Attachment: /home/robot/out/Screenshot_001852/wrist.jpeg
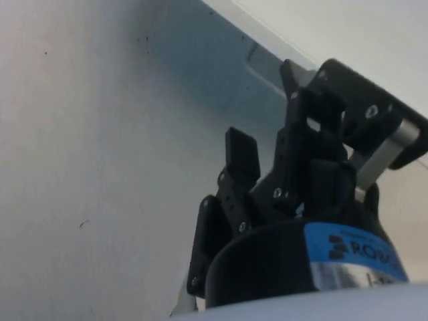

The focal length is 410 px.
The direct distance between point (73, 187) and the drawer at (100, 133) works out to 0.08 m.
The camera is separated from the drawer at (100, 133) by 0.52 m.
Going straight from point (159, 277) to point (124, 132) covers 0.20 m.
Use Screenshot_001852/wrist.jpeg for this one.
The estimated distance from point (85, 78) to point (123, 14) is 0.09 m.
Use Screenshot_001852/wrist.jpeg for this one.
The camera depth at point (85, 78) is 0.51 m.
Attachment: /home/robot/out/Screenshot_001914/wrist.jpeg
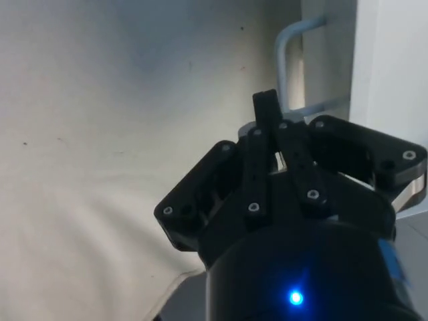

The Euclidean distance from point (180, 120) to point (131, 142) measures 0.07 m.
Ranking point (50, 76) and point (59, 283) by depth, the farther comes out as point (59, 283).
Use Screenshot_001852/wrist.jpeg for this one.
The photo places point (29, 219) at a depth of 0.54 m.
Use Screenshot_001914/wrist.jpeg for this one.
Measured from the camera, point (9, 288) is 0.51 m away.
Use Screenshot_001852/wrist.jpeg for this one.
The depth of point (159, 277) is 0.56 m.
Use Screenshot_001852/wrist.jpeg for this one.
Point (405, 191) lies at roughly 0.53 m from the camera.
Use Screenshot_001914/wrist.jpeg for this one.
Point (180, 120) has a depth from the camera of 0.50 m.
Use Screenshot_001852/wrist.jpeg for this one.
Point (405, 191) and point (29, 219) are 0.49 m apart.
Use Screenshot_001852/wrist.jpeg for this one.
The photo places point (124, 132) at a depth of 0.52 m.
